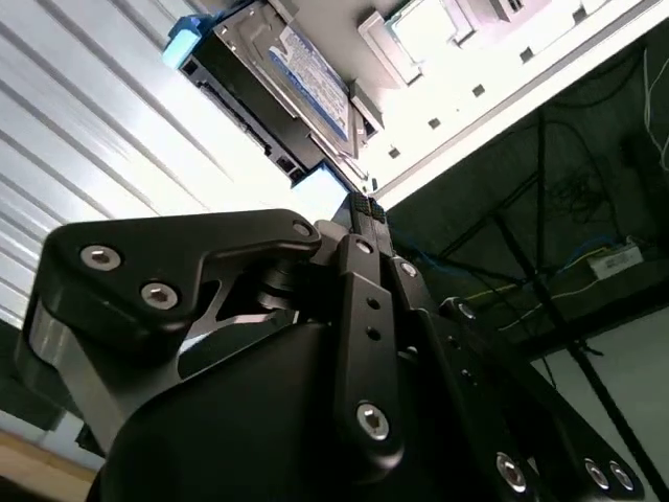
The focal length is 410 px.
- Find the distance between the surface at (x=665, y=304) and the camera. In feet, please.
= 5.0
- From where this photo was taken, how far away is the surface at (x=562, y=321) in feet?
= 3.0
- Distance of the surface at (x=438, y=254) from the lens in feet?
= 4.6
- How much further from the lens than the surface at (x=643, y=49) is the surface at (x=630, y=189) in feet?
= 0.7
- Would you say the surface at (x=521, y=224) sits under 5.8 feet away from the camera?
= Yes
